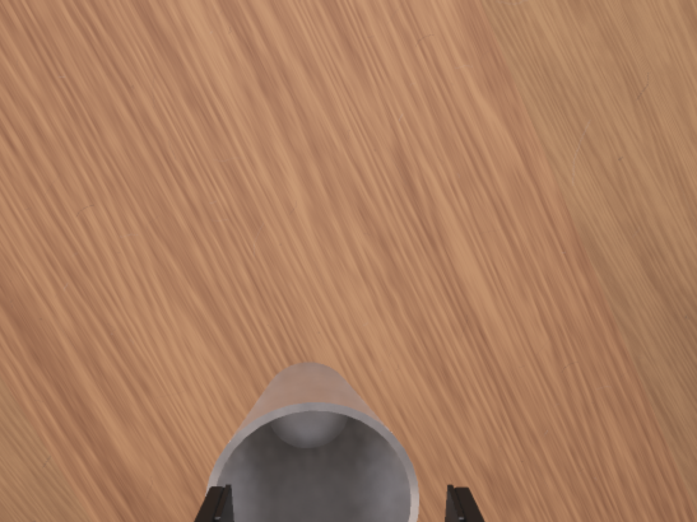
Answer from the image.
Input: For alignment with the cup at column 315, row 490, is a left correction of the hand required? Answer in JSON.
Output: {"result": true}
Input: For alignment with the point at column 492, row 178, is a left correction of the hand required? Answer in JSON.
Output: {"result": false}
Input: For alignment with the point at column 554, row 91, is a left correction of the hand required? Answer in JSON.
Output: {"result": false}
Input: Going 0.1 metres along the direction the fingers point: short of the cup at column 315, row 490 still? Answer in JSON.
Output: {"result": false}
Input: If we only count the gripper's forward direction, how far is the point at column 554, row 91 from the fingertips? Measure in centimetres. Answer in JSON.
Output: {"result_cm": 15.7}
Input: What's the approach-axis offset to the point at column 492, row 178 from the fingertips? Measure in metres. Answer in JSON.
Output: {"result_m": 0.145}
